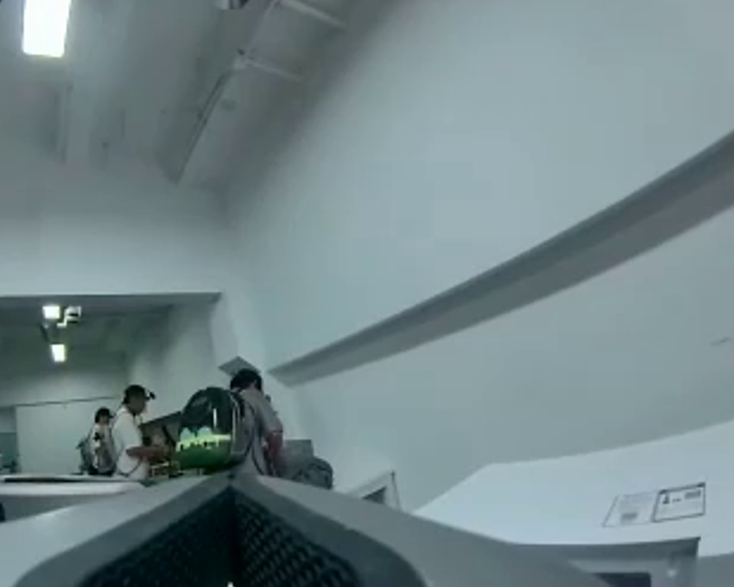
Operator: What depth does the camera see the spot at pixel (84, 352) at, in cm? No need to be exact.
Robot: About 374 cm.
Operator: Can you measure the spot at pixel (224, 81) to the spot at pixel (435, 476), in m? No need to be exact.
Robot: About 2.51 m.
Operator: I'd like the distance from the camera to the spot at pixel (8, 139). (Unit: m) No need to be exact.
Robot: About 1.67 m.
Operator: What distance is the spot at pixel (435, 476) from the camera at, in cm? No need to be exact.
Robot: About 174 cm.
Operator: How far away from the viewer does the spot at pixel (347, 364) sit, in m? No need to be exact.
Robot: About 2.15 m.
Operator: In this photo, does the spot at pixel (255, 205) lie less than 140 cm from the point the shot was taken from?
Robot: No.
